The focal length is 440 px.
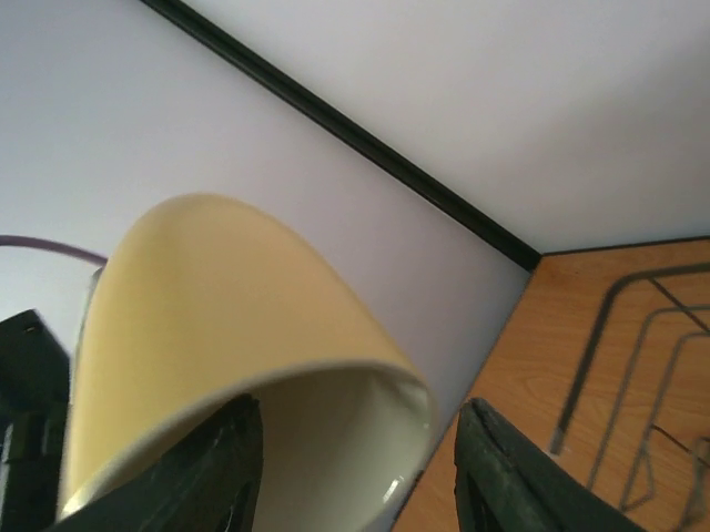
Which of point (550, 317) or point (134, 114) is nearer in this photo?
point (550, 317)

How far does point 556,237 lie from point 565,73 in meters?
0.323

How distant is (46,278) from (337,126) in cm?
49.2

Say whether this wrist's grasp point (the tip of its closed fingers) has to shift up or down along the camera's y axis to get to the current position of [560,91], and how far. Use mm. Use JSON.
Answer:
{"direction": "up", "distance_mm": 191}

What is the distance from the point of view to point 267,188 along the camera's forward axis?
69.3 centimetres

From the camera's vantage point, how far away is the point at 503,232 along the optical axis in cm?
73.6

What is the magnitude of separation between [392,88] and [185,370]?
0.540m

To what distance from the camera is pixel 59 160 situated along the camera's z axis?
0.638 m

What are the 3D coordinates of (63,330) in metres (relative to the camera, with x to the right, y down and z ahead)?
(-0.422, 0.097, 0.624)

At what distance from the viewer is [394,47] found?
47.7cm

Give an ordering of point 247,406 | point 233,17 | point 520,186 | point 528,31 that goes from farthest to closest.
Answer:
point 233,17, point 520,186, point 528,31, point 247,406

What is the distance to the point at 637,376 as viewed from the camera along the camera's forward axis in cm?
41.5

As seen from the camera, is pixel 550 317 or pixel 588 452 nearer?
pixel 588 452

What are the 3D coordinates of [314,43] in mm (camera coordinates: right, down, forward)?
(-53, -289, 567)

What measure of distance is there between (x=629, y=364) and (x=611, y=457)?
95 mm

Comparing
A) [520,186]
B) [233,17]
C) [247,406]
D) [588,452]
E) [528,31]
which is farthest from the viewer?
[233,17]

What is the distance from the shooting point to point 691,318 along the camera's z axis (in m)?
0.398

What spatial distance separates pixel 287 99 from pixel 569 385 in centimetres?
57.3

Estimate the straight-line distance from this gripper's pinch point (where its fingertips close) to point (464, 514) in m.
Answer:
0.029

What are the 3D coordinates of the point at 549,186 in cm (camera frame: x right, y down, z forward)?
(24.5, -9.7, 54.2)

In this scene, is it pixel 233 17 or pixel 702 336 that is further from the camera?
pixel 233 17

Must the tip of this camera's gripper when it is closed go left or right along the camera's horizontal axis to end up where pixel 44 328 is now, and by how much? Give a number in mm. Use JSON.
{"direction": "left", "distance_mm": 186}

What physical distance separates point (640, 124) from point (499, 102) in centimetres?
13.6

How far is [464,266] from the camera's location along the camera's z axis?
74.4 centimetres

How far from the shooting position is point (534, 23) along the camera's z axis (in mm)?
350

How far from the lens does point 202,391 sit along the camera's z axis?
0.074 metres

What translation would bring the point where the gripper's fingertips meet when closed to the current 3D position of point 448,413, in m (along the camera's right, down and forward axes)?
(0.156, 0.219, 0.630)
